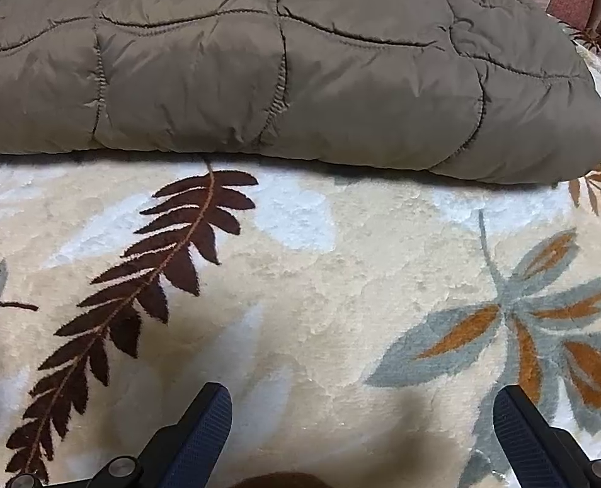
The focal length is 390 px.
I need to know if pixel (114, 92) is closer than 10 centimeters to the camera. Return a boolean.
false
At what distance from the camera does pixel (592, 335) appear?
16.2 centimeters
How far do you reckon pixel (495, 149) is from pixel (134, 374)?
20.7 centimeters
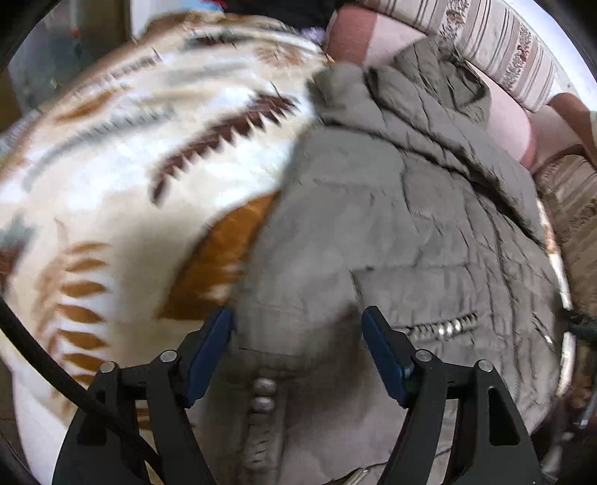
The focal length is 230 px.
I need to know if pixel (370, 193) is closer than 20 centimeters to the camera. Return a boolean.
true
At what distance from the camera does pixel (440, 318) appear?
13.3 centimeters
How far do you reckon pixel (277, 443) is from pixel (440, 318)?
13.0 centimeters
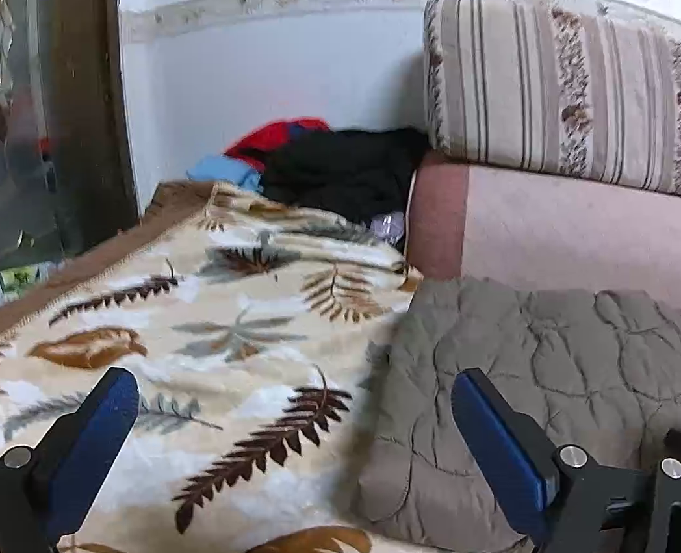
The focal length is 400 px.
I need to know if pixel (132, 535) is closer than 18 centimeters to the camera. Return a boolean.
false
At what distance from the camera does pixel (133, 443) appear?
33.1 centimeters
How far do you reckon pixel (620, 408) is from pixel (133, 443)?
44.6 centimeters
